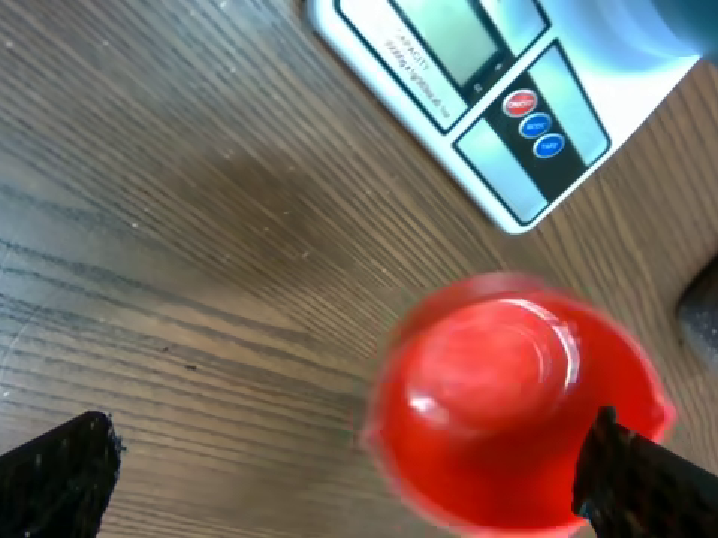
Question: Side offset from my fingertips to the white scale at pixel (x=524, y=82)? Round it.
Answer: 0.07 m right.

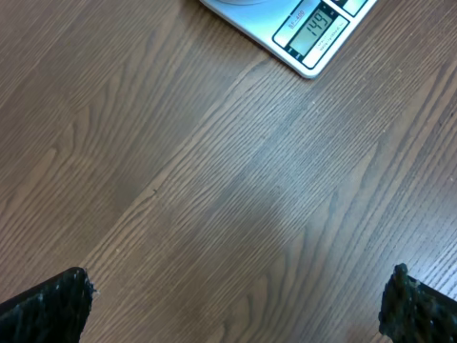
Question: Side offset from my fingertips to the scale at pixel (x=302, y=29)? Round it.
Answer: 0.07 m right.

